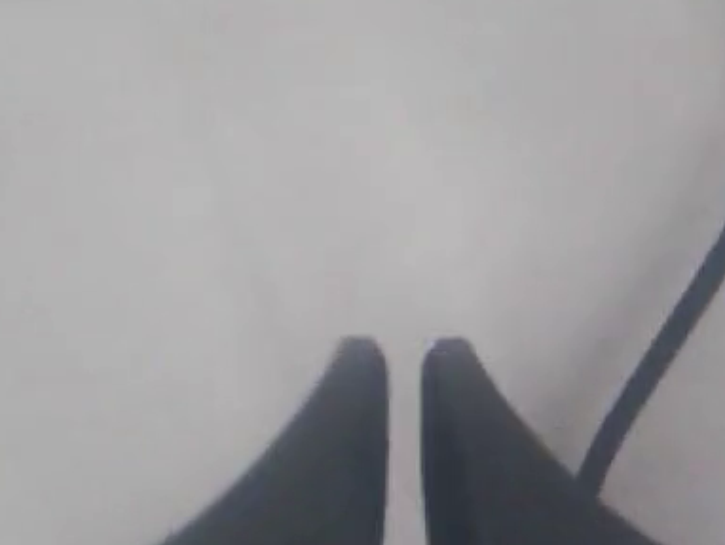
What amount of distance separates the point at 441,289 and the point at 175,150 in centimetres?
9.0

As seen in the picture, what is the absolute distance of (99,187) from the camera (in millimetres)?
283

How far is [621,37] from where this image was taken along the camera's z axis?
0.248m

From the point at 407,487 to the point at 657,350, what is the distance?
0.483 ft

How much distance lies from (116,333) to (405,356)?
0.186 metres

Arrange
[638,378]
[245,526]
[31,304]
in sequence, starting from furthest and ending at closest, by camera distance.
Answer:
1. [31,304]
2. [638,378]
3. [245,526]

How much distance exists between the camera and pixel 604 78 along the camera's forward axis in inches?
9.79

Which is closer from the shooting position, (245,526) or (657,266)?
(245,526)

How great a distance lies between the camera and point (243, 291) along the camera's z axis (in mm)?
270

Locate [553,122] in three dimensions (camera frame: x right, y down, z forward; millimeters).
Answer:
(52, -41, 251)

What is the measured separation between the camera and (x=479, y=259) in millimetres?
255

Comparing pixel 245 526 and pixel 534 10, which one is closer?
pixel 245 526

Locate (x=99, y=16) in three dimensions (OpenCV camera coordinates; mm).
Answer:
(-81, -79, 286)

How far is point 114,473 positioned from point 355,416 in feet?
0.649

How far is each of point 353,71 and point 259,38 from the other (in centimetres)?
3.1

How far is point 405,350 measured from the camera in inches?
4.37

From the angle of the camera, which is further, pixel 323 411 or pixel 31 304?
pixel 31 304

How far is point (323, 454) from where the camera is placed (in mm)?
87

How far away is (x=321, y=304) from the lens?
0.868ft

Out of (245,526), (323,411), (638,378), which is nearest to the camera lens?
(245,526)

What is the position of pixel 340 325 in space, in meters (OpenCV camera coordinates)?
(-0.006, 0.015, 0.263)

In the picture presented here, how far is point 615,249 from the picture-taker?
0.246 m

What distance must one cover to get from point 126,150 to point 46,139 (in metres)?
0.027
